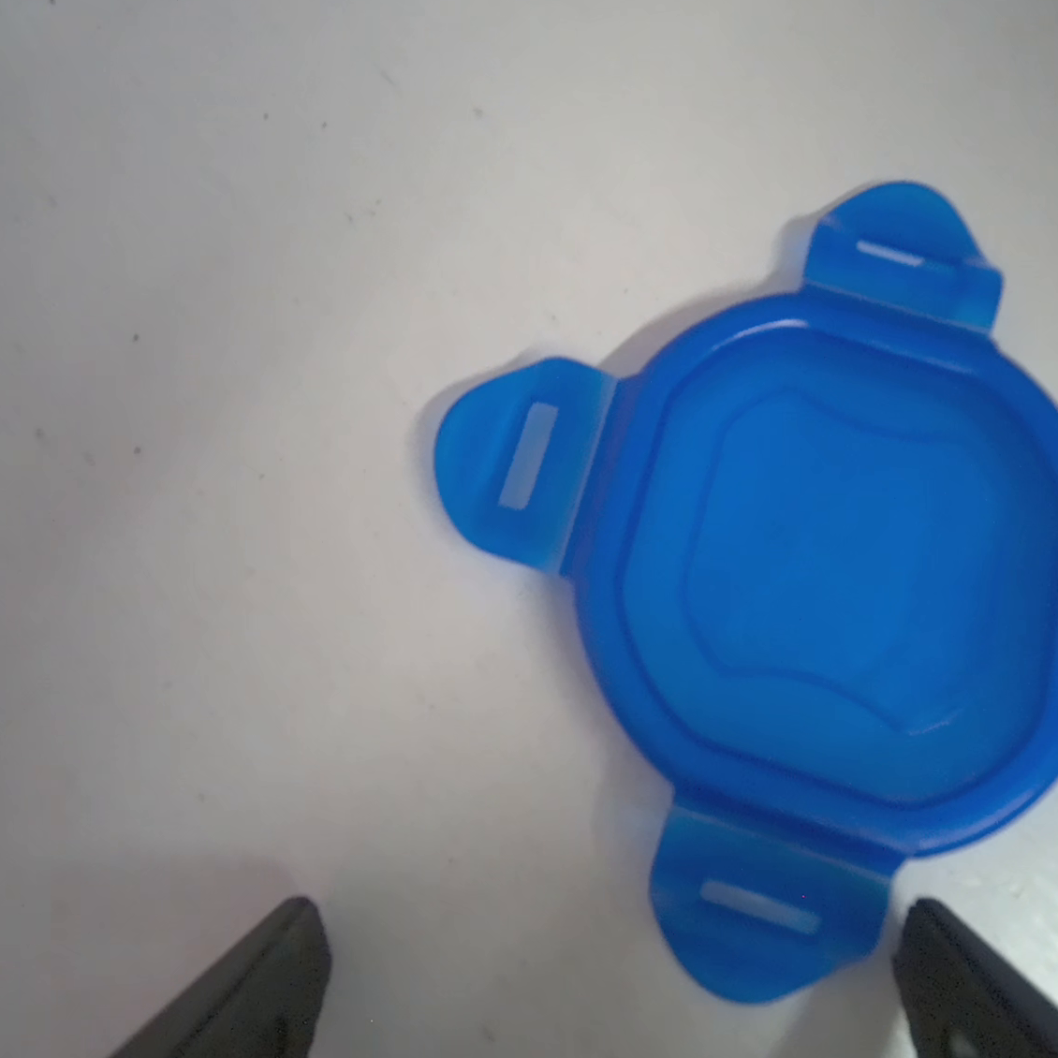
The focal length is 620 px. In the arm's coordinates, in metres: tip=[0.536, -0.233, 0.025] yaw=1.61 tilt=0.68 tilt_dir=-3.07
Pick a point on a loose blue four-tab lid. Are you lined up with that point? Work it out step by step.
Loose blue four-tab lid: pixel (848, 587)
Going straight down, the gripper lands at: (586, 906)
Gap right in the image ≈ 0.043 m
Gap up in the image ≈ 0.046 m
Image right, in the arm's axes = (cos(yaw), sin(yaw)) = (cos(1.61), sin(1.61)) = (-0.039, 0.999)
Image up, in the arm's axes = (-sin(yaw), cos(yaw)) = (-0.999, -0.039)
Move = gap right × image right + gap up × image up = 0.043 × (-0.039, 0.999) + 0.046 × (-0.999, -0.039) = (-0.048, 0.041) m
New position = tip + move = (0.536, -0.233) + (-0.048, 0.041) = (0.488, -0.192) m
Length of the move = √((-0.048)² + 0.041²) = 0.063 m
Lined up (within 0.02 m)? 0.063 ≥ 0.02, so no
